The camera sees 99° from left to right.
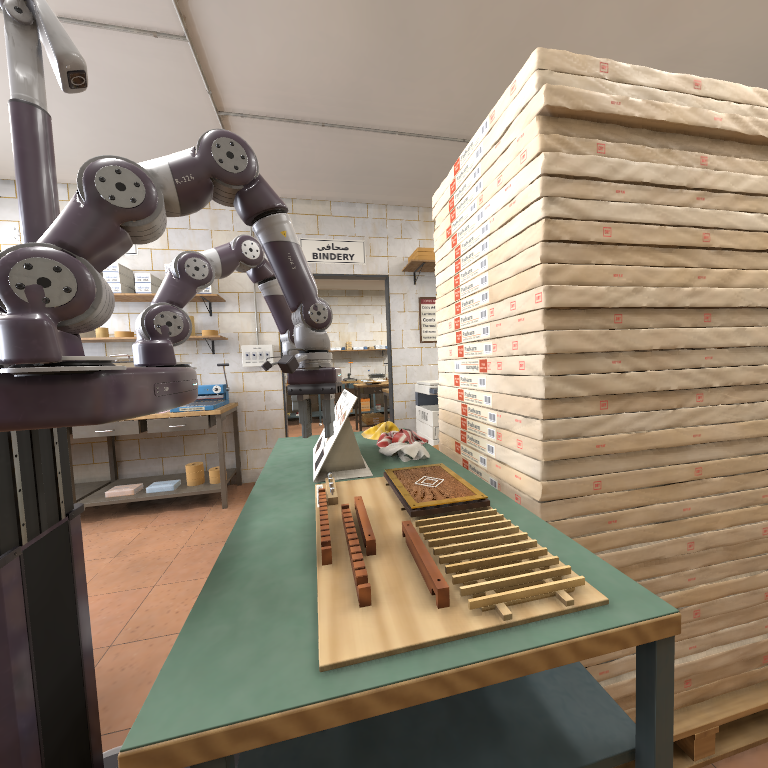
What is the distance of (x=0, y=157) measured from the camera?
8.434ft

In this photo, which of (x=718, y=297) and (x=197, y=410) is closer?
(x=718, y=297)

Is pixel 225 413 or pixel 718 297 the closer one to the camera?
pixel 718 297

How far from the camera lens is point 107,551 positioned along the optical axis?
2.19 m

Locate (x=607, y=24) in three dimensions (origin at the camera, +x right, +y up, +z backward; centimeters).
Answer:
(119.2, 191.7, -172.5)

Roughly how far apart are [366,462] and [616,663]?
92.0cm

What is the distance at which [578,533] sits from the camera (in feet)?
2.80

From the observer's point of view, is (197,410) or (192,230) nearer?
(197,410)

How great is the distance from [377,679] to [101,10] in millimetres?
2809

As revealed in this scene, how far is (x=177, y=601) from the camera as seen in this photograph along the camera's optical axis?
1682 millimetres

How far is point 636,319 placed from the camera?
841 mm

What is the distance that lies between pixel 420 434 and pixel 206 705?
10.593 feet

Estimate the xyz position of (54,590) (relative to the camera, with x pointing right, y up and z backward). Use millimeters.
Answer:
(-629, -394, -617)

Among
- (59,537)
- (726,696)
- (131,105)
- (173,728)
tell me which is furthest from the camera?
(131,105)

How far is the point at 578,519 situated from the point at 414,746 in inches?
24.05

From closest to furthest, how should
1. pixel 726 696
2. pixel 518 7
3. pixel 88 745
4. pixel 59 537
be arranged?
pixel 59 537 < pixel 88 745 < pixel 726 696 < pixel 518 7

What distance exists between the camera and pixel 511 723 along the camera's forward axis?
0.54 meters

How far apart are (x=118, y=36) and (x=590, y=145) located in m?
2.43

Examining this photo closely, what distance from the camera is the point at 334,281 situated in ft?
21.98

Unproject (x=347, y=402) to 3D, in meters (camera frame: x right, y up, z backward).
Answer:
(-0.132, -0.067, -1.171)

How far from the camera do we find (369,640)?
0.42m

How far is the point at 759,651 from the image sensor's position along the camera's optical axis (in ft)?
3.30

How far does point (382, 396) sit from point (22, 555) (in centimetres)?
723.8
